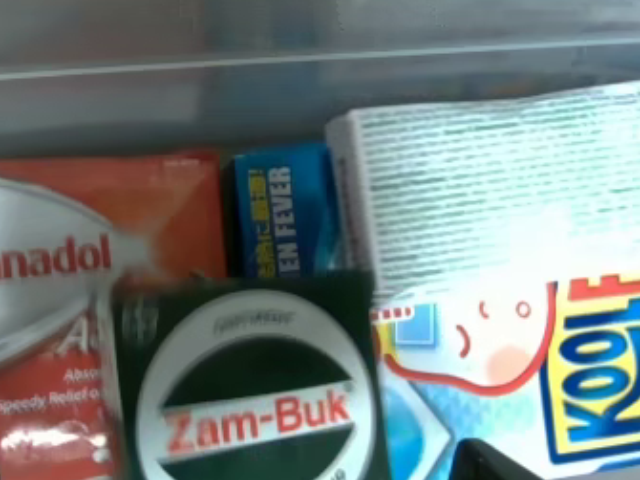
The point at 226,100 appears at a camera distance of 157 millimeters.
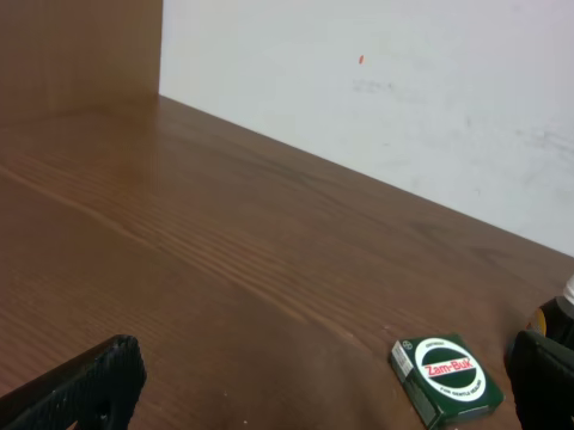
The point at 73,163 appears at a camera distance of 481 millimeters.
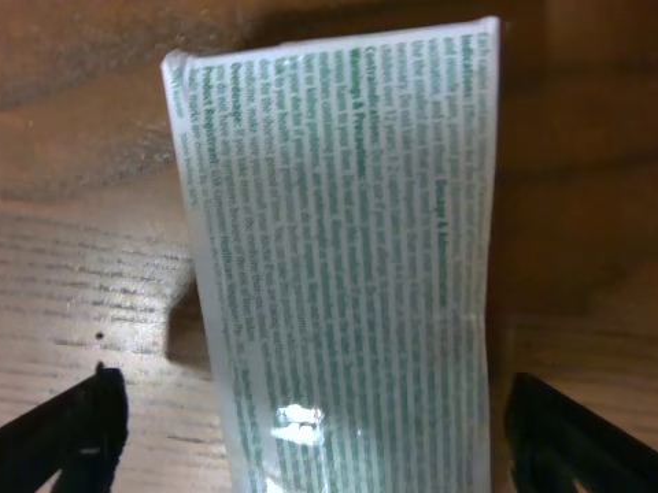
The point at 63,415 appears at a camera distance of 71 millimeters.
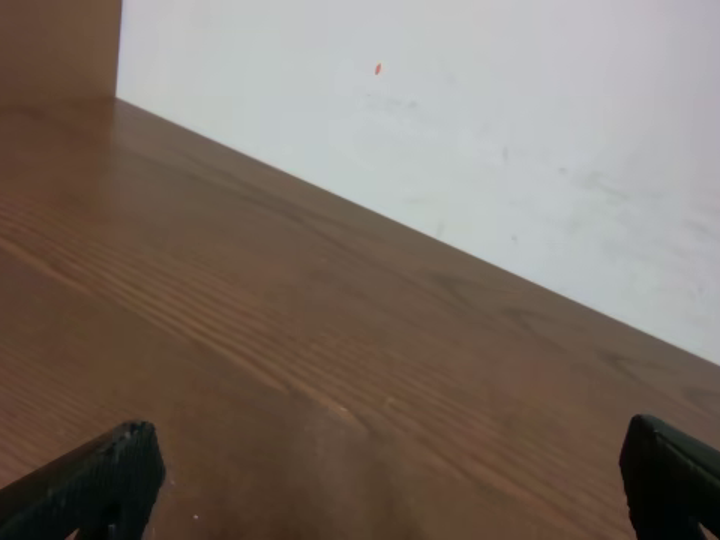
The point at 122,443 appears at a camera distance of 84 millimeters.
